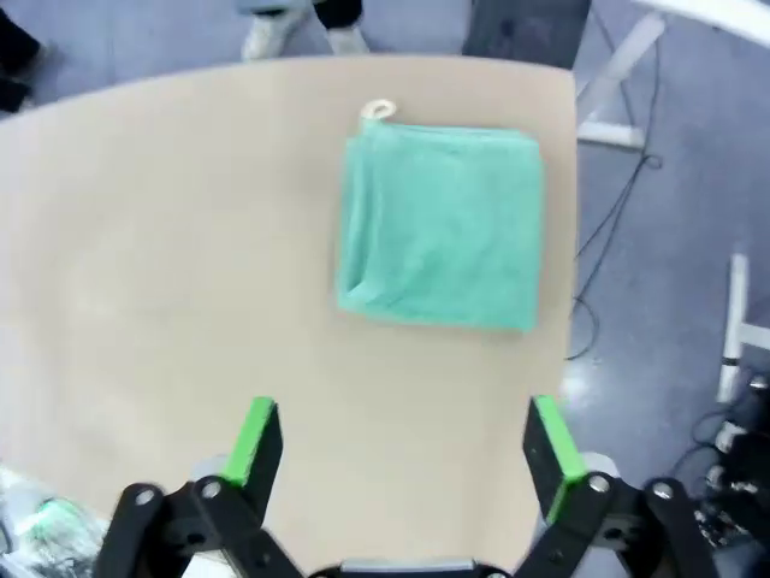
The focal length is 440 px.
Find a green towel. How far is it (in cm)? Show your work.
Location: (439, 228)
Edge pixels: (342, 207), (544, 225)
Size in the image = sqrt((544 - 342)**2 + (225 - 207)**2) = 203 px
Physical size ~ 18.1 cm
Distance = focal length * physical size / size in the image = 440 * 18.1 / 203 = 39.2 cm
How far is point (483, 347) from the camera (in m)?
0.400
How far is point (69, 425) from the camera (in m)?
0.479
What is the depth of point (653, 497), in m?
0.085
